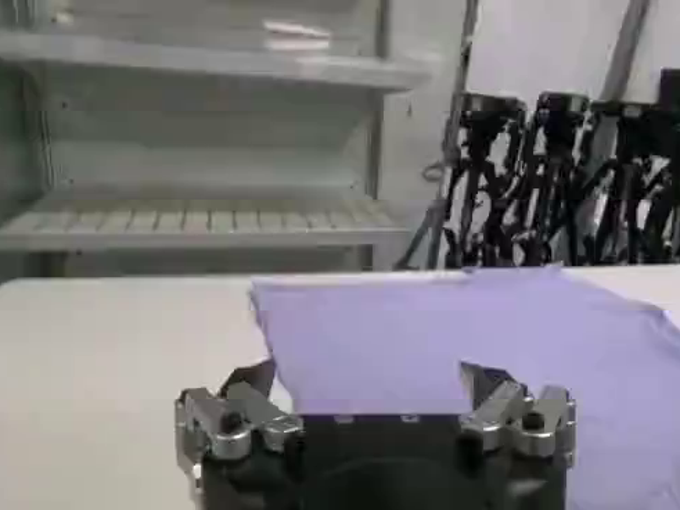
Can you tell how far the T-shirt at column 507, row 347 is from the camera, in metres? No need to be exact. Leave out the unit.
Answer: 0.5
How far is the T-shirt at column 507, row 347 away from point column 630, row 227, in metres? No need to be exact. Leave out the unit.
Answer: 1.3
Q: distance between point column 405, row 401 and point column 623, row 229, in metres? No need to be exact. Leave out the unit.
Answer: 1.4
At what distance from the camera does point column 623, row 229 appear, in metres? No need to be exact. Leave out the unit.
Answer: 1.5
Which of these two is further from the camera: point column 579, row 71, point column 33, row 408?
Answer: point column 579, row 71
